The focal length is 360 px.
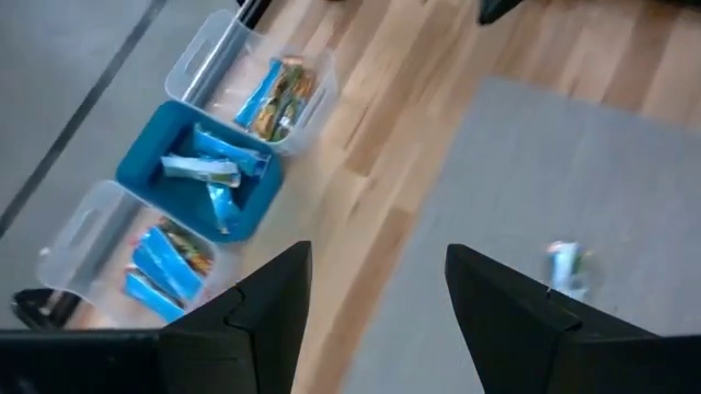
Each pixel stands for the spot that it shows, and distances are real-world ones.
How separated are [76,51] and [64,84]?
0.18m

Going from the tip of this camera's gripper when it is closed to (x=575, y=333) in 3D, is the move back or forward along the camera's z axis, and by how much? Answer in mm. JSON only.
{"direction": "back", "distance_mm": 51}

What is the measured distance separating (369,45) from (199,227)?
350 millimetres

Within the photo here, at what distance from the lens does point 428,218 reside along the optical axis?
1.457ft

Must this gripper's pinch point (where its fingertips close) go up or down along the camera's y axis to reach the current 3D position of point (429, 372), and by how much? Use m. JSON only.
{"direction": "down", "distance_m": 0.175}

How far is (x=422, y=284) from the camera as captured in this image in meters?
0.42

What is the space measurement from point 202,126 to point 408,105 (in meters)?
0.28

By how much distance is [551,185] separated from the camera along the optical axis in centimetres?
42.9

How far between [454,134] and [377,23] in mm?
214

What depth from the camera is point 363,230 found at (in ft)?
1.49

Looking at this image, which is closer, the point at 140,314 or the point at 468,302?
the point at 468,302

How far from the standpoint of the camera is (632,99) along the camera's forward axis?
441mm

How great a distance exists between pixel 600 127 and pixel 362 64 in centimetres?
32.6

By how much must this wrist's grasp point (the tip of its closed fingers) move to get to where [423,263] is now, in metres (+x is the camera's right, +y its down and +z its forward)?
(0.075, 0.058, 0.322)

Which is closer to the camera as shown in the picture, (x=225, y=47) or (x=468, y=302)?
(x=468, y=302)

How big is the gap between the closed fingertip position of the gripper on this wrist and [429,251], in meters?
0.34

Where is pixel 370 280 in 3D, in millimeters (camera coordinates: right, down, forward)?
(21, 99, 434)

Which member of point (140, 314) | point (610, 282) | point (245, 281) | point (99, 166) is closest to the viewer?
point (245, 281)

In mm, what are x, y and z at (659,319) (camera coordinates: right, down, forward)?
(329, 127, 376)

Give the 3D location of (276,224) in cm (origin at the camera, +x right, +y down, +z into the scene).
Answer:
(-10.2, 3.3, 47.2)

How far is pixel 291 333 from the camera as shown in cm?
8.4

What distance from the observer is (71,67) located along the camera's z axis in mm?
1705

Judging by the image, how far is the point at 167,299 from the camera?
41.2 cm

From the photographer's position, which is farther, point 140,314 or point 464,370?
point 140,314

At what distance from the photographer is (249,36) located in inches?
21.19

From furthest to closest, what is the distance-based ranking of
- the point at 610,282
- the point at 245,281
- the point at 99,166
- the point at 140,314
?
the point at 99,166
the point at 140,314
the point at 610,282
the point at 245,281

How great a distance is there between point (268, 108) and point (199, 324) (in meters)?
0.46
